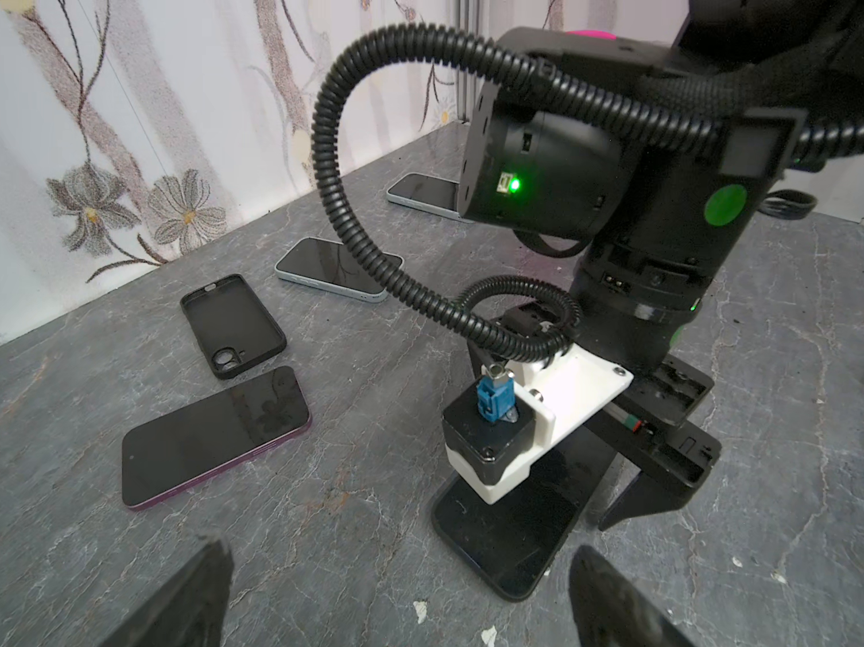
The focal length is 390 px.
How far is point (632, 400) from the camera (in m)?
0.187
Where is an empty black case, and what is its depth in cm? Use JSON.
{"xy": [232, 324], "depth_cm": 41.4}
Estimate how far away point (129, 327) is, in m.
0.432
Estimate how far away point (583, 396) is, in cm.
17.9
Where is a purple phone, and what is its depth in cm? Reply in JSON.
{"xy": [214, 437], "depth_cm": 31.5}
